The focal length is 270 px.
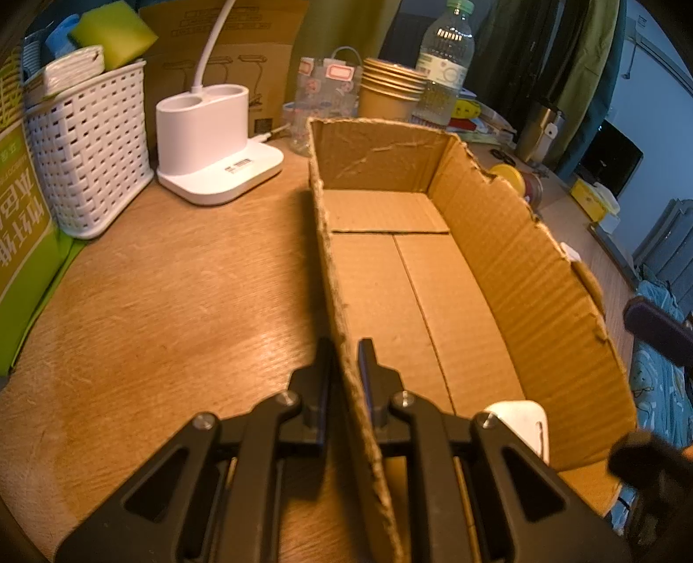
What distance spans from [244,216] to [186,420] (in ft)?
0.46

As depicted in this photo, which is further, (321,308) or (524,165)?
(524,165)

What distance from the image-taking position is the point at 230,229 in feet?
0.55

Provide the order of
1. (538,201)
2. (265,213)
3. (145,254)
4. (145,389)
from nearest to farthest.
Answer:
(145,389)
(145,254)
(265,213)
(538,201)

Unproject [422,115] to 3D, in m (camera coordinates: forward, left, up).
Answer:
(0.278, -0.093, 0.203)

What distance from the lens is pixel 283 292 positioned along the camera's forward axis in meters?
0.15

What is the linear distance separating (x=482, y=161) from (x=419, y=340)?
0.38 metres

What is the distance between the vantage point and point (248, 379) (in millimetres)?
113

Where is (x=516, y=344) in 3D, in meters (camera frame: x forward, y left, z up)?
(0.142, -0.107, -0.040)

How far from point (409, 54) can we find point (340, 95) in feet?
1.63

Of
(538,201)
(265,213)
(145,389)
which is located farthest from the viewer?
(538,201)

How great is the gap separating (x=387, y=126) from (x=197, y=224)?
15.9 cm

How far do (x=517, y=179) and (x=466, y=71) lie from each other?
0.484 ft

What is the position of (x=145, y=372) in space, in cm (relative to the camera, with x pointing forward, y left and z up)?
(10.0, 9.8, -4.5)

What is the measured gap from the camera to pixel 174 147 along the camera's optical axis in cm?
16.1

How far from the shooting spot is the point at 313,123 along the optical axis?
0.16m

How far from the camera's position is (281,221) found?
18.4 centimetres

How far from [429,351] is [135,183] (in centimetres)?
25.4

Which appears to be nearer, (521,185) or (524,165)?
(521,185)

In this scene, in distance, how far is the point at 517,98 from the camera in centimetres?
78.3

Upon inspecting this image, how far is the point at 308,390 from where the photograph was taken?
85mm

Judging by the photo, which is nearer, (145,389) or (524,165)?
(145,389)

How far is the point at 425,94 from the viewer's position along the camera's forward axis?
0.25 meters
